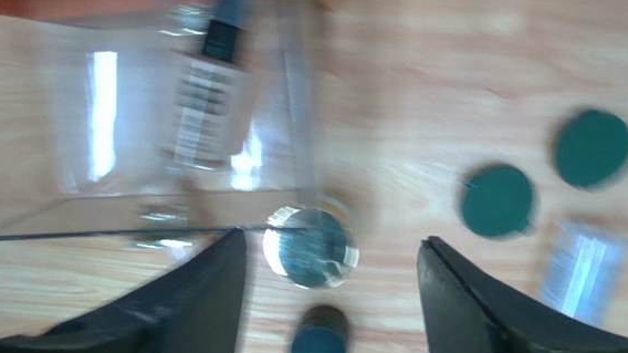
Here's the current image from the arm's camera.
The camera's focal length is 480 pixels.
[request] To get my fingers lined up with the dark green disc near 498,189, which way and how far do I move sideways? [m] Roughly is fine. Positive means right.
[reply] 0.11
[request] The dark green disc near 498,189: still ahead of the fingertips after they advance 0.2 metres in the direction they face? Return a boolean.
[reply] false
